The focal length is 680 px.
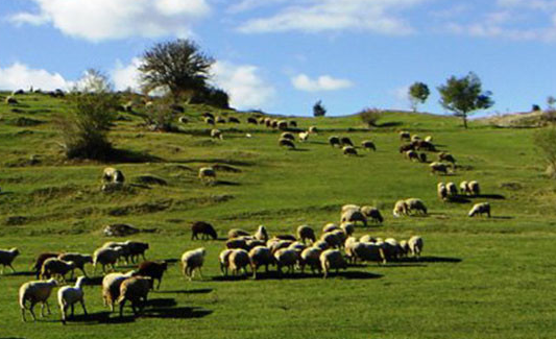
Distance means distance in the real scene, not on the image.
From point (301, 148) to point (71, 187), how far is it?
3177cm

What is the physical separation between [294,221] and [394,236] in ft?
26.6

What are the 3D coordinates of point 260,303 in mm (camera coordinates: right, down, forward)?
(-627, 4711, 23812)

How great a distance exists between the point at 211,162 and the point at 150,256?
31668 mm

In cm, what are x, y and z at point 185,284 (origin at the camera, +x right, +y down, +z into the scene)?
(-382, 472, 2767)

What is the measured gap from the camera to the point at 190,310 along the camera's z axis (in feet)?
74.9

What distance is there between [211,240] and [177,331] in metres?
20.3

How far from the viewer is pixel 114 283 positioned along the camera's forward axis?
22952 millimetres

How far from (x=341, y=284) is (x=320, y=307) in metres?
4.15

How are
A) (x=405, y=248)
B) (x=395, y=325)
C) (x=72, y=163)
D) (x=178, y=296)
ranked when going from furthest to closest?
(x=72, y=163), (x=405, y=248), (x=178, y=296), (x=395, y=325)

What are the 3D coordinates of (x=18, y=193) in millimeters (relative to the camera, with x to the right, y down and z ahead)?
(-20197, 1868, 52029)

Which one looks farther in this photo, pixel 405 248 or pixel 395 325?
pixel 405 248

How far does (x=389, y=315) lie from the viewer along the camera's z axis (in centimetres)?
2189

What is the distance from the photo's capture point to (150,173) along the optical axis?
59.5 metres

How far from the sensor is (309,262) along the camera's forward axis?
29.9 meters

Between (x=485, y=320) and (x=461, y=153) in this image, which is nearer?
(x=485, y=320)

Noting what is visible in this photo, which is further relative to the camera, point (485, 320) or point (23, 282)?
point (23, 282)

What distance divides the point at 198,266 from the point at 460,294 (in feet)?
35.7

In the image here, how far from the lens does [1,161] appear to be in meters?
64.0

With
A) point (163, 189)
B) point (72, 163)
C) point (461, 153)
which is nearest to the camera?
point (163, 189)

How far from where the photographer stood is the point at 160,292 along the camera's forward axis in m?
26.0

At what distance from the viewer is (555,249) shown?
35.5 m

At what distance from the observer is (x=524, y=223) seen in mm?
44797
